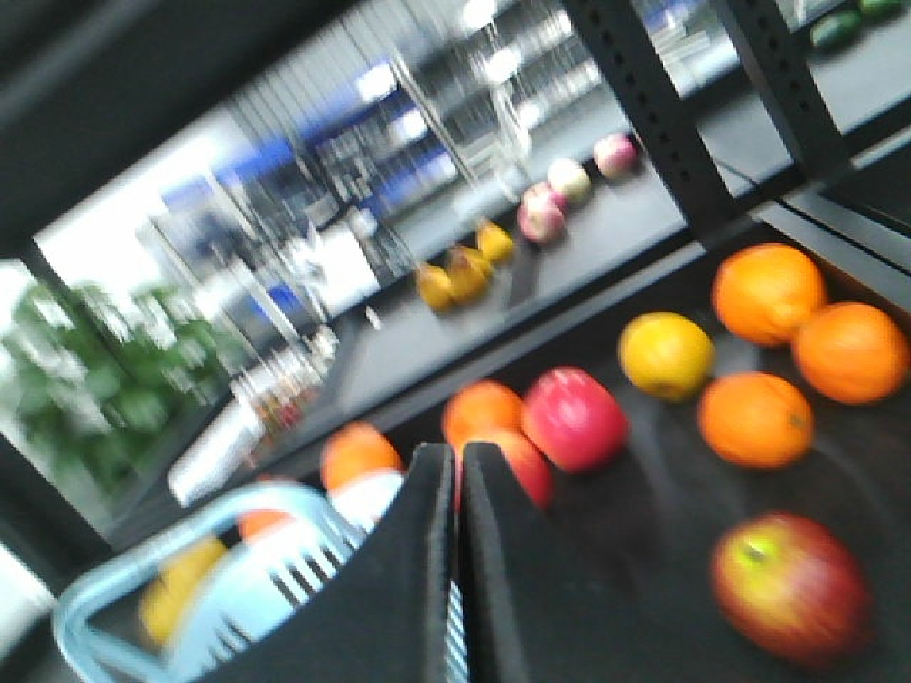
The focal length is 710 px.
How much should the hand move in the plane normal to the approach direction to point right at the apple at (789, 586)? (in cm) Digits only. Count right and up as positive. [16.9, -19.1]
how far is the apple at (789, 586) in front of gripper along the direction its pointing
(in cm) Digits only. 19.6
